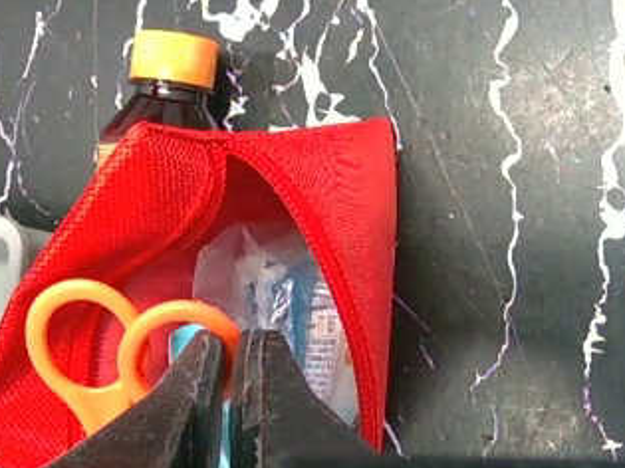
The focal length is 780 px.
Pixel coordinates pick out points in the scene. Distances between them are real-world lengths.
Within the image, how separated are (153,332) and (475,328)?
0.427 feet

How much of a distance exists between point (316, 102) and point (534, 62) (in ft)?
0.237

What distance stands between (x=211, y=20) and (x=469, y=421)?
167 mm

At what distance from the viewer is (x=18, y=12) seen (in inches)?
12.45

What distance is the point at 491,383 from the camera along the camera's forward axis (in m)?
0.253

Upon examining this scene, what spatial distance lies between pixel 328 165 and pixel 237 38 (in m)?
0.110

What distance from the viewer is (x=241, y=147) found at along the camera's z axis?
0.526ft

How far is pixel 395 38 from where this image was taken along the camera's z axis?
260 millimetres

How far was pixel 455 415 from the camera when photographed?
0.847 ft

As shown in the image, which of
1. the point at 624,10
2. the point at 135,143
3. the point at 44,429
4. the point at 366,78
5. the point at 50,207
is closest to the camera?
the point at 135,143

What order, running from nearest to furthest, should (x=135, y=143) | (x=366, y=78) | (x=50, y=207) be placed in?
(x=135, y=143) < (x=366, y=78) < (x=50, y=207)

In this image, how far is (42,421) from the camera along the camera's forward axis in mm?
173

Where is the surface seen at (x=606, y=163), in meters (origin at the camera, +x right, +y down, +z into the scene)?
(0.088, -0.021, 0.238)

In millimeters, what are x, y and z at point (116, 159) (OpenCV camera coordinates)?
(-38, -14, 149)

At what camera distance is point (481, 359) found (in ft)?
0.834

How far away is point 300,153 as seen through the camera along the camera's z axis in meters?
0.181

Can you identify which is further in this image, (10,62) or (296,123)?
(10,62)

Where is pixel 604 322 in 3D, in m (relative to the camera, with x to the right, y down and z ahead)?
(0.088, 0.027, 0.240)

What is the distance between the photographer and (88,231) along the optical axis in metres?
0.153

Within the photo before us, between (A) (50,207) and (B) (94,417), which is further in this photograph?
(A) (50,207)

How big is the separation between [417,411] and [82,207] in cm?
15.2

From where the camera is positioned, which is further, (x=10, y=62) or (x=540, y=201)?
(x=10, y=62)
